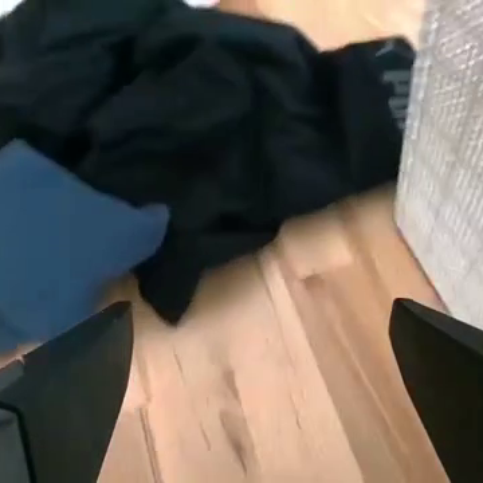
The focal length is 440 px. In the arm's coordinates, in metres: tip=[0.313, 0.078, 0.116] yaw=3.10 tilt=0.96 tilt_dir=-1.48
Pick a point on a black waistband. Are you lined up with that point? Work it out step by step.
Black waistband: pixel (380, 87)
Where the gripper would land if lowered straight down: (302, 425)
Gap right in the image ≈ 0.065 m
Gap up in the image ≈ 0.187 m
Image right, in the arm's axes = (cos(yaw), sin(yaw)) = (cos(3.10), sin(3.10)) = (-0.999, 0.042)
Image up, in the arm's axes = (-sin(yaw), cos(yaw)) = (-0.042, -0.999)
Move = gap right × image right + gap up × image up = 0.065 × (-0.999, 0.042) + 0.187 × (-0.042, -0.999) = (-0.073, -0.184) m
New position = tip + move = (0.313, 0.078) + (-0.073, -0.184) = (0.240, -0.106) m
Length of the move = √((-0.073)² + (-0.184)²) = 0.198 m
Lined up (within 0.02 m)? 0.198 ≥ 0.02, so no
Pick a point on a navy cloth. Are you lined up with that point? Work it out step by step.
Navy cloth: pixel (11, 262)
Where the gripper would land if lowered straight down: (302, 425)
Gap right in the image ≈ -0.142 m
Gap up in the image ≈ 0.073 m
Image right, in the arm's axes = (cos(yaw), sin(yaw)) = (cos(3.10), sin(3.10)) = (-0.999, 0.042)
Image up, in the arm's axes = (-sin(yaw), cos(yaw)) = (-0.042, -0.999)
Move = gap right × image right + gap up × image up = -0.142 × (-0.999, 0.042) + 0.073 × (-0.042, -0.999) = (0.139, -0.079) m
New position = tip + move = (0.313, 0.078) + (0.139, -0.079) = (0.452, -0.001) m
Length of the move = √(0.139² + (-0.079)²) = 0.160 m
Lined up (within 0.02 m)? 0.160 ≥ 0.02, so no
